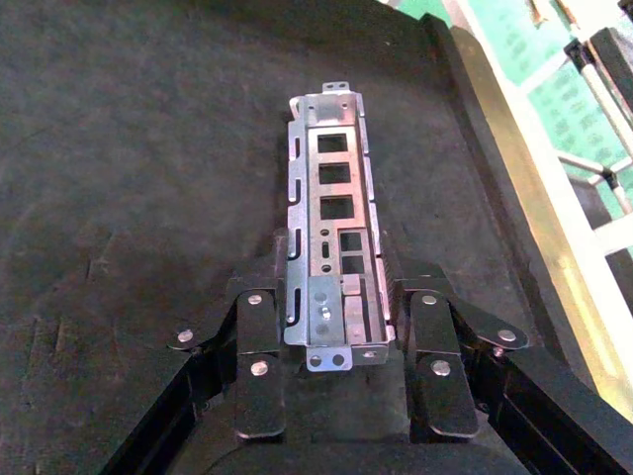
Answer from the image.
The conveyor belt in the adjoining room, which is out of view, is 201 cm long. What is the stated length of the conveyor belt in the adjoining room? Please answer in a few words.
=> 201 cm
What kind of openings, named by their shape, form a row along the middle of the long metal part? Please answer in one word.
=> Rectangular
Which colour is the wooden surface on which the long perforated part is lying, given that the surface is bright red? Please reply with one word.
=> Black
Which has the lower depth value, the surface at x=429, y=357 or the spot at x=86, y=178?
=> surface at x=429, y=357
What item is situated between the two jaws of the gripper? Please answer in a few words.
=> A long metal bracket
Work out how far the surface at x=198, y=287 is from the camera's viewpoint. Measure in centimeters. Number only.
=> 15.3
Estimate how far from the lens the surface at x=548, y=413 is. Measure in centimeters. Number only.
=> 8.8
